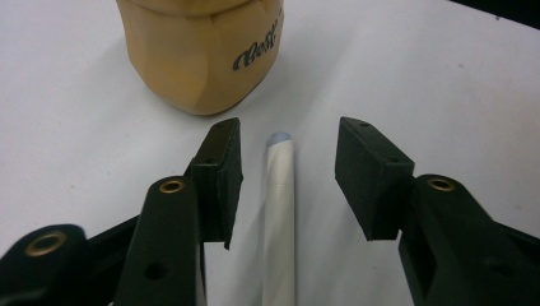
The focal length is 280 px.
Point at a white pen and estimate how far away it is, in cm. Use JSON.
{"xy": [278, 281], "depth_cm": 11.0}
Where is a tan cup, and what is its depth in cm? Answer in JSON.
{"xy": [203, 42], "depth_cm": 11.0}
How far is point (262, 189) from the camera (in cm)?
13.4
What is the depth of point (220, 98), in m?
0.137
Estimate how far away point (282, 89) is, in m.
0.162
